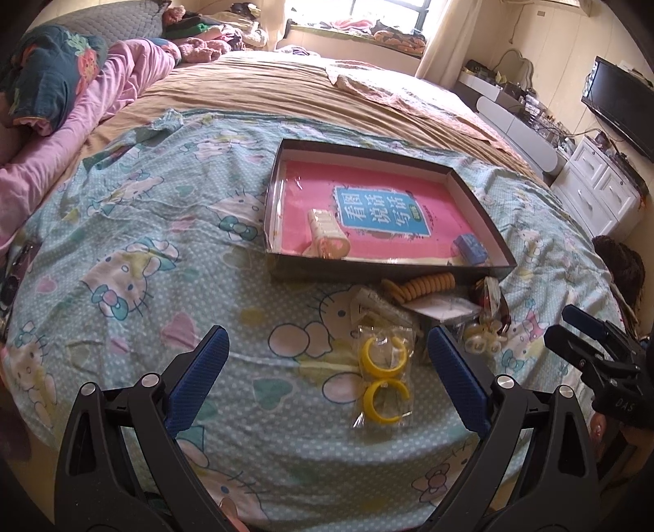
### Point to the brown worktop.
Not in view.

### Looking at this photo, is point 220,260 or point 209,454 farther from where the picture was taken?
Point 220,260.

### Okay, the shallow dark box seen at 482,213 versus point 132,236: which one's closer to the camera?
Point 132,236.

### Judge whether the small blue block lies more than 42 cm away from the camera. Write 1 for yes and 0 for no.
0

